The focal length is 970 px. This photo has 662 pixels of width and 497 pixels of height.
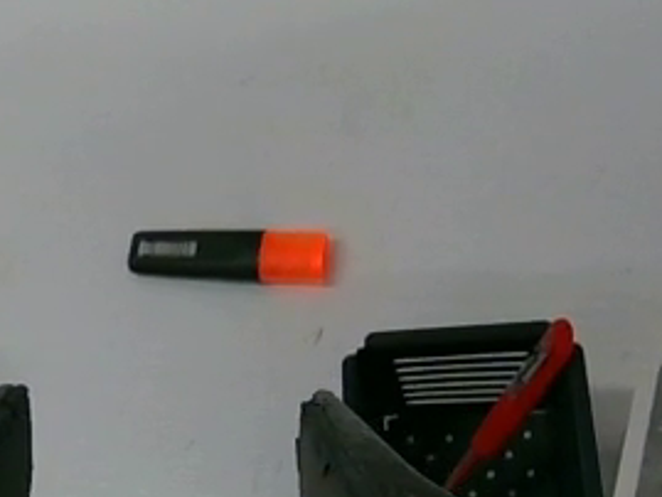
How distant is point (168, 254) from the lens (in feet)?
1.634

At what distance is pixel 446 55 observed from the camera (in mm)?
536

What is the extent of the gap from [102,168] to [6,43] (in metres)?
0.120

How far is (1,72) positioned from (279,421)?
0.285 m

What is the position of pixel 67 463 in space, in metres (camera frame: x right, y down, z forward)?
(-0.133, 0.109, 0.474)

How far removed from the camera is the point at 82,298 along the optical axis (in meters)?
0.510

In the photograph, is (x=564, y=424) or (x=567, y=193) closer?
(x=564, y=424)

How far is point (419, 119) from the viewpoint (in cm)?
52.2

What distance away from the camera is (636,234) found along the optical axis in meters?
0.480

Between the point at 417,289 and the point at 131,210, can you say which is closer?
the point at 417,289

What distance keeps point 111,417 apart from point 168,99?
0.187 meters

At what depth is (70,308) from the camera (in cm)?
50.9

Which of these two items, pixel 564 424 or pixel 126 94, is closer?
pixel 564 424

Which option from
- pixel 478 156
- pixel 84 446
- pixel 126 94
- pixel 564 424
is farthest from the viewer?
pixel 126 94

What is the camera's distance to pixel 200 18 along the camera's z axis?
57.2 centimetres

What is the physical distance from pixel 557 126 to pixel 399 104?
0.081 meters

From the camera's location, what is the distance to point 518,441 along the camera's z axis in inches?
14.87

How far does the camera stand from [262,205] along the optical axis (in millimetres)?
516

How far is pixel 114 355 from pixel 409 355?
188mm

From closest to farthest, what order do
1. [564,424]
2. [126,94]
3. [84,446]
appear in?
[564,424], [84,446], [126,94]

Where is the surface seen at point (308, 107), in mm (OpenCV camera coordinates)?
(-13, -77, 536)

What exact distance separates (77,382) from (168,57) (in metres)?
0.199

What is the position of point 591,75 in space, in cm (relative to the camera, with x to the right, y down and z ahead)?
(13.1, -8.8, 51.8)
